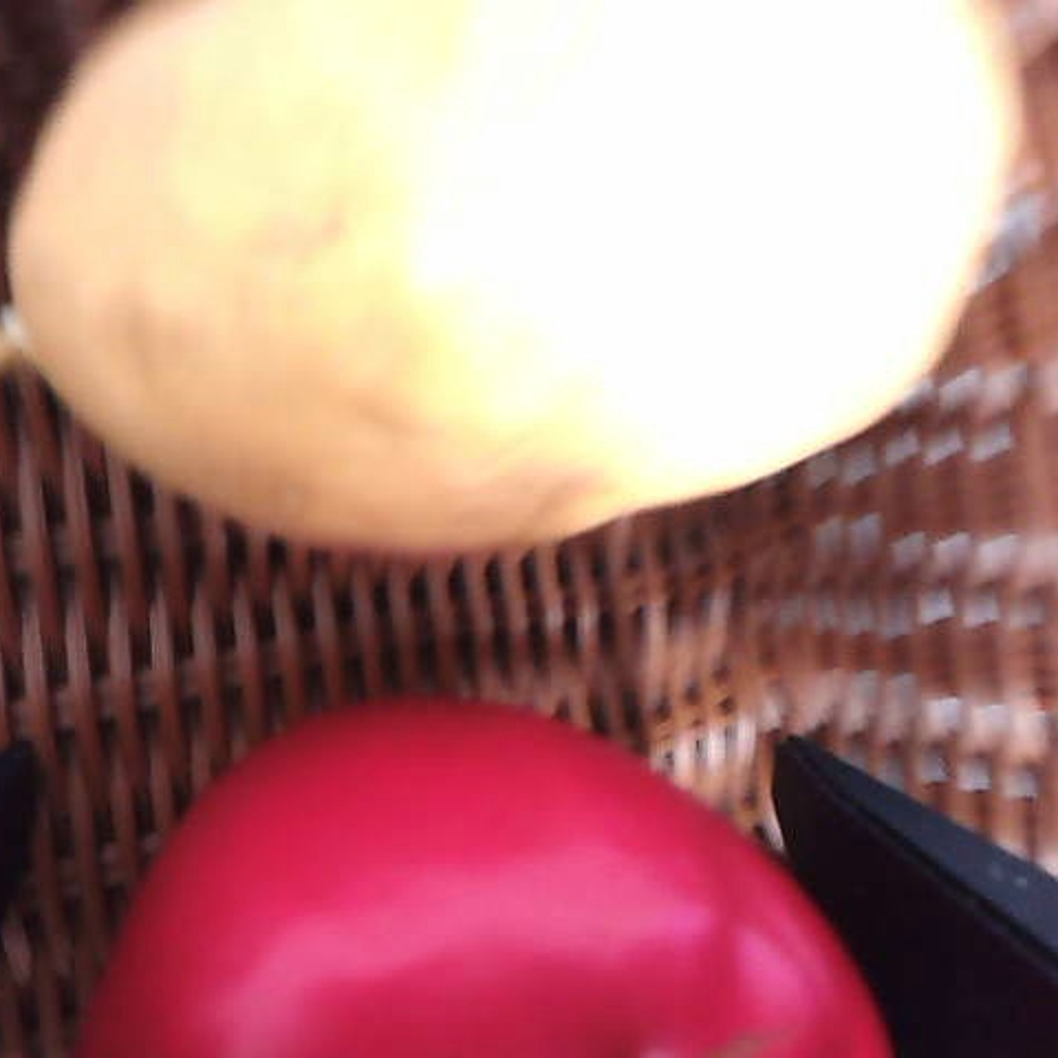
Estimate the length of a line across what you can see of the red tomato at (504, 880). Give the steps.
Actual span ≈ 5.8 cm
Edge pixels: (146, 880), (790, 880)
Span in pixels = 790 - 146 = 644 px
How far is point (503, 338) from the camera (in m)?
0.079
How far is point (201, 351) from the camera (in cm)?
8.4
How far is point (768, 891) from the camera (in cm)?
8.7
